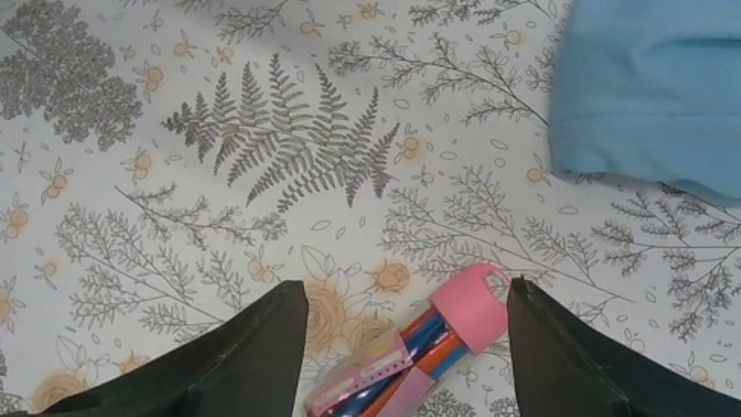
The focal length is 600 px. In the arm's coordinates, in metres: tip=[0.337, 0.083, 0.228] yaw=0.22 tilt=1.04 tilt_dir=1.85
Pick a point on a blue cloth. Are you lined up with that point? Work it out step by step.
Blue cloth: pixel (726, 64)
Going straight down, the gripper lands at: (444, 306)
Gap right in the picture ≈ 0.150 m
Gap up in the picture ≈ 0.125 m
Picture right, in the arm's axes = (cos(yaw), sin(yaw)) = (cos(0.22), sin(0.22)) = (0.976, 0.218)
Picture up, in the arm's axes = (-sin(yaw), cos(yaw)) = (-0.218, 0.976)
Move = gap right * picture right + gap up * picture up = 0.150 * (0.976, 0.218) + 0.125 * (-0.218, 0.976) = (0.119, 0.155) m
New position = tip + move = (0.337, 0.083) + (0.119, 0.155) = (0.456, 0.238) m
Distance to move = sqrt(0.119^2 + 0.155^2) = 0.195 m
Lined up (within 0.02 m)? 0.195 >= 0.02, so no
